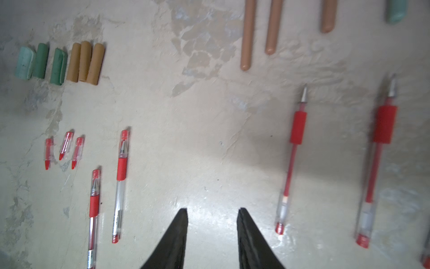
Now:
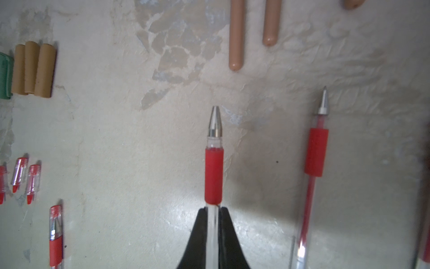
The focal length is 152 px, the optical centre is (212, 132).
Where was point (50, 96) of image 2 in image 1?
[96, 84]
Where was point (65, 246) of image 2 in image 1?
[101, 203]
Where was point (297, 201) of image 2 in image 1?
[284, 164]
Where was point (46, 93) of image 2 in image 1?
[95, 81]
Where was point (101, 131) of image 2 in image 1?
[138, 112]
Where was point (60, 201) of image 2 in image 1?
[99, 167]
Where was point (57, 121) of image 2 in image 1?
[101, 103]
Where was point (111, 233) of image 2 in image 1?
[141, 191]
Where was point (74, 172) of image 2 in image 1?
[113, 144]
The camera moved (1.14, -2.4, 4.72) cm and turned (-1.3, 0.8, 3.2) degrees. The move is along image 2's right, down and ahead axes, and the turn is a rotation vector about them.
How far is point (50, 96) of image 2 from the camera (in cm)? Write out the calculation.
Same point in image 1: (96, 84)
Lens distortion: small
With the camera's turn undone = (96, 84) rotated by (1.3, -0.8, -3.2) degrees = (89, 86)
Disparity in x = 89 − 50 = 39 px
Pixels from centre = 89 − 212 = -123 px
Depth = (focal length × move right − pixels from centre × move ahead) / disparity = (152 × 1.14 − (-123) × 4.72) / 39 = (173.28 − (-580.56)) / 39 = 753.84 / 39 = 19.3 cm
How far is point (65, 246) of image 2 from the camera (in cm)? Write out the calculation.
Same point in image 1: (101, 203)
Lens distortion: small, but non-square pixels can throw off triangulation
Depth ≈ 18.4 cm
